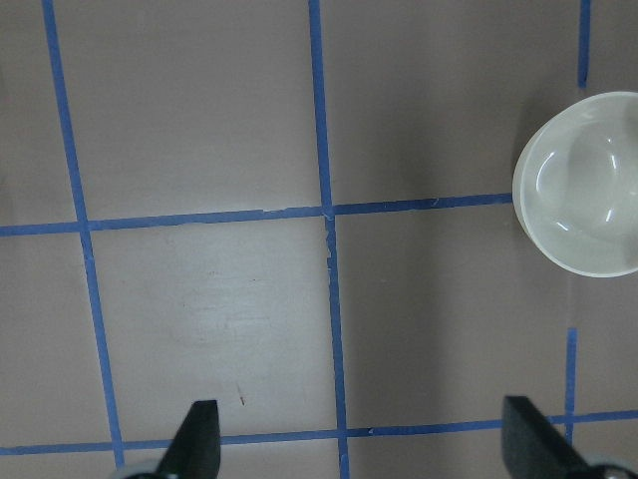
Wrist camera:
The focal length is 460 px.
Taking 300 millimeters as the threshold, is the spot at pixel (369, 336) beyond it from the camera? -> Yes
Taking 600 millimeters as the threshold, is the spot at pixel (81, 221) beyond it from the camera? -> No
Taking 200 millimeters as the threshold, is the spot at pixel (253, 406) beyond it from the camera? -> Yes
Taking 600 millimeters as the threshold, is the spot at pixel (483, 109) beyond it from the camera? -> No
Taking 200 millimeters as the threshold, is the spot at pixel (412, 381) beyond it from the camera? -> Yes
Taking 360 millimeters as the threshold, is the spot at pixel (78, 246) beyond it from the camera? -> Yes
